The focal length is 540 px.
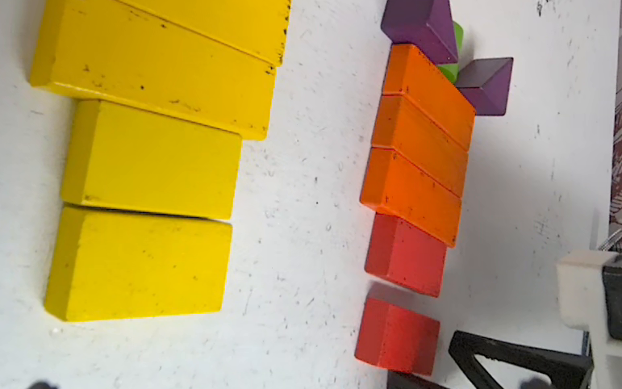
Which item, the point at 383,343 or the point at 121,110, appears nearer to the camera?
the point at 121,110

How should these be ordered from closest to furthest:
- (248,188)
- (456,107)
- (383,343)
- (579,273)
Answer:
(248,188) → (579,273) → (383,343) → (456,107)

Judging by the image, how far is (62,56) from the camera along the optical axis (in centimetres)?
15.0

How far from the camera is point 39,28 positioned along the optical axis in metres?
0.157

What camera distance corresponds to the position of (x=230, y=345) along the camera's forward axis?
0.762 feet

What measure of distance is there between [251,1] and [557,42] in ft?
1.393

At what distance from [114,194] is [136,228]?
1.4 cm

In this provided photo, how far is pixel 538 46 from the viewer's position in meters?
0.489

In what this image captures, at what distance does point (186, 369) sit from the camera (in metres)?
0.216

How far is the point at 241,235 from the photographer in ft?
0.759

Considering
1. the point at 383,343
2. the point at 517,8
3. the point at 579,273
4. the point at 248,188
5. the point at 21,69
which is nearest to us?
the point at 21,69

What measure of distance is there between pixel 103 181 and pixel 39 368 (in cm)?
5.6

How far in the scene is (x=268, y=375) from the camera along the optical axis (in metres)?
0.251

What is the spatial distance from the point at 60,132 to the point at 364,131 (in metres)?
0.166

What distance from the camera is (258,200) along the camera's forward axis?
0.237 meters

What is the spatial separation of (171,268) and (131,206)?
0.085ft

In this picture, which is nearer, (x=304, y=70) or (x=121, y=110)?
(x=121, y=110)

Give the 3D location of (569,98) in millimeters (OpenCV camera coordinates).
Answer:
(266, -96, 568)

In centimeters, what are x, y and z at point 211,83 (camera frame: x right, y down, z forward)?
(-3.6, -3.8, 19.2)

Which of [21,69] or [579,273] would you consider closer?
[21,69]

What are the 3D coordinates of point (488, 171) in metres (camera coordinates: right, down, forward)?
(0.133, -0.019, 0.422)

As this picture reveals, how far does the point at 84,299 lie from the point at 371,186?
0.539 ft

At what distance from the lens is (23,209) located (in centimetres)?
16.2
